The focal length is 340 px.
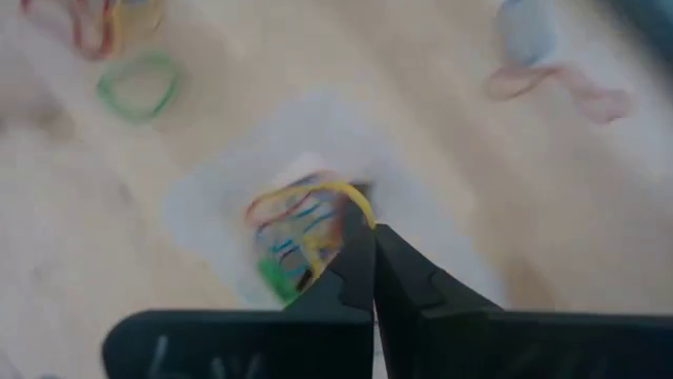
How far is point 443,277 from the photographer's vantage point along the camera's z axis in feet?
0.24

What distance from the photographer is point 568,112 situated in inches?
13.02

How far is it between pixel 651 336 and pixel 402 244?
5.9 centimetres

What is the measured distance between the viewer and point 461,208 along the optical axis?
0.31 m

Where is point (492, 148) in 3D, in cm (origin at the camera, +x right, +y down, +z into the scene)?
(14.8, -3.7, 31.8)

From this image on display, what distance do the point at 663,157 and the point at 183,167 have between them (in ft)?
1.49

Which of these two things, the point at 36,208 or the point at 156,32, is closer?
the point at 36,208

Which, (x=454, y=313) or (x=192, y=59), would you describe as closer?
(x=454, y=313)

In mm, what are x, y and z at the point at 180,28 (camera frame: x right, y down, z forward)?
(-136, -142, 302)

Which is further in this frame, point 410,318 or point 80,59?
point 80,59

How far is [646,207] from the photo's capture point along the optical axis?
0.33m

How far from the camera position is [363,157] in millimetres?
304

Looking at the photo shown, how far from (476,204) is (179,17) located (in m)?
0.32

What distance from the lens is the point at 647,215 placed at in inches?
12.79

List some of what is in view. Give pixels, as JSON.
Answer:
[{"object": "yellow rubber band", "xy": [340, 186]}]

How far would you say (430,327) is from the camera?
56mm

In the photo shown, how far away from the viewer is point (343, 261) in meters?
0.08

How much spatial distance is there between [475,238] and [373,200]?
98mm
